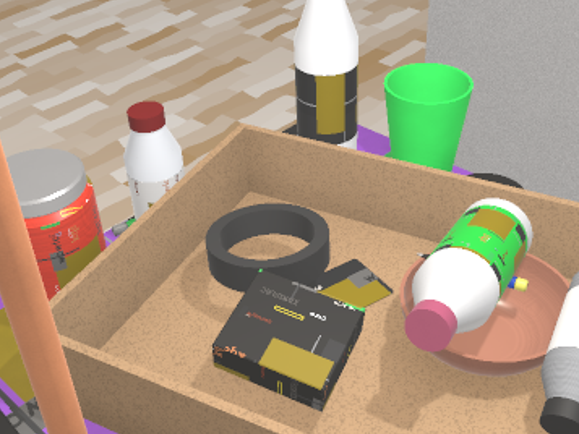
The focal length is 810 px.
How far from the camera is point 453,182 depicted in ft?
2.203

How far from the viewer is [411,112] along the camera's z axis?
0.732 m

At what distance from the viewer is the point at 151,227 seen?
649 millimetres

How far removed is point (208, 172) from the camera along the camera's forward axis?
708 millimetres

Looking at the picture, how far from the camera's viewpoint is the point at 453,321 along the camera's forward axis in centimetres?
49.7

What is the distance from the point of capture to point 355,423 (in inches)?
22.06

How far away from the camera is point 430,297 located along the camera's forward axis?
511 millimetres

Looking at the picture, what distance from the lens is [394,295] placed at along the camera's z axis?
66.3 cm
